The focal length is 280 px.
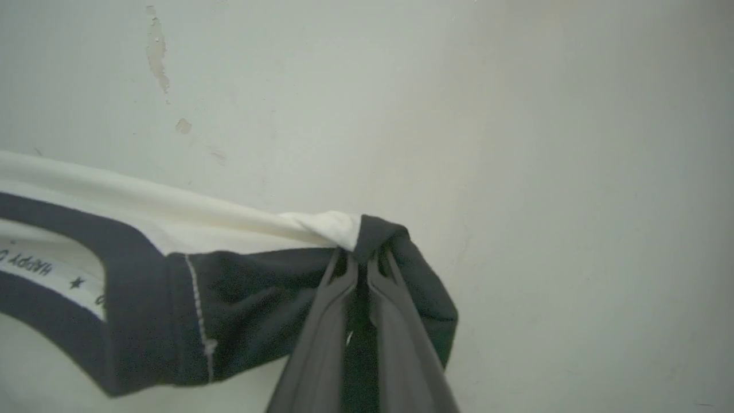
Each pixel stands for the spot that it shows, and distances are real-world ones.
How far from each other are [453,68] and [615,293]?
1.116 ft

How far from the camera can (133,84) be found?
0.30 meters

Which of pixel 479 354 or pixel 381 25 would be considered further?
pixel 479 354

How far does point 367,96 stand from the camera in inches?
11.84

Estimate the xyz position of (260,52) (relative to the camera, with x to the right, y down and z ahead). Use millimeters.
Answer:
(-112, -165, 301)

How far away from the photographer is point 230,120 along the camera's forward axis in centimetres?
29.8

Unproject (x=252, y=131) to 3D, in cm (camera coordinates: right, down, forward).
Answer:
(-11.9, -7.9, 30.1)

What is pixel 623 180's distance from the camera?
32.6 cm

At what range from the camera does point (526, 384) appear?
0.36 meters

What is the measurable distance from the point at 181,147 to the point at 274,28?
0.16 m

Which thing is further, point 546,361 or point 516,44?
point 546,361

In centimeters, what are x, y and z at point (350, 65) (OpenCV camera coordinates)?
(-1.4, -15.1, 30.2)

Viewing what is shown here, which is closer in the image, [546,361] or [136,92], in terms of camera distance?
[136,92]

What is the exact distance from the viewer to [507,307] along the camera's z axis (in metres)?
0.34

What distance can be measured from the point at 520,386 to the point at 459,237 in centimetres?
22.6

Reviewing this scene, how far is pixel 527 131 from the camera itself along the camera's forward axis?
0.32 meters

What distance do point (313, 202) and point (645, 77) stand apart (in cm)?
41.7

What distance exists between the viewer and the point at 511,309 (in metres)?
0.34

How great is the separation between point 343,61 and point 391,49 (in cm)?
5.4

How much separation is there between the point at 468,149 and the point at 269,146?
0.22 meters

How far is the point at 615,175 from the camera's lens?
325 mm
